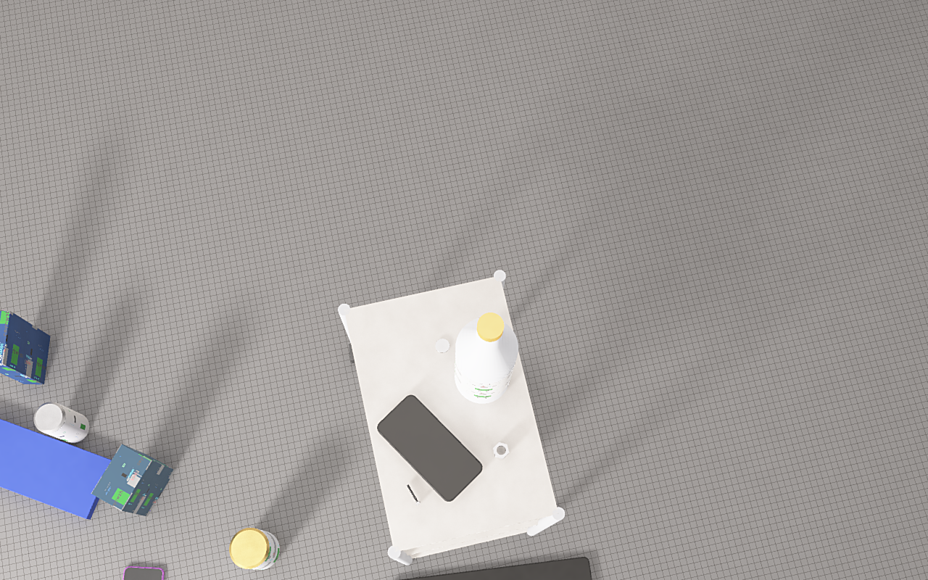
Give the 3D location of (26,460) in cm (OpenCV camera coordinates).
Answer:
(-76.9, 29.9, 190.3)

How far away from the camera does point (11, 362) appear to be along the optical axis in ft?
5.945

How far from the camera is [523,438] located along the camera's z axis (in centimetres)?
146.5

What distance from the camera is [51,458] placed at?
190.4 cm

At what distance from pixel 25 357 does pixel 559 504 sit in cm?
96.5

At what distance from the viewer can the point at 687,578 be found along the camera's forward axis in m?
1.888

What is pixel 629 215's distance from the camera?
2.063 m

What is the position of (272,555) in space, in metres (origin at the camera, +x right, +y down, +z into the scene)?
(-0.322, 0.446, 1.817)

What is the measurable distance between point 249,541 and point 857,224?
1260mm

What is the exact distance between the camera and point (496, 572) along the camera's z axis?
187.5 cm

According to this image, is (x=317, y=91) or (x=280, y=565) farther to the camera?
(x=317, y=91)

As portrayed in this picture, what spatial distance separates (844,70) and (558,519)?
120.5 centimetres

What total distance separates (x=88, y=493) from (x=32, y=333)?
0.297 metres

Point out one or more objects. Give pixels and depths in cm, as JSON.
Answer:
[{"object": "bottle", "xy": [485, 358], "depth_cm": 126.4}, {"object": "box", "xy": [22, 349], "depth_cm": 185.9}]

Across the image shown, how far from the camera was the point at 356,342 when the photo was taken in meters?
1.496

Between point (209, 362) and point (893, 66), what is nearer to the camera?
point (209, 362)

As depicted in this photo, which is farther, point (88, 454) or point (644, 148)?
point (644, 148)

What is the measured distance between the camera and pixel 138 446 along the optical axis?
6.349ft
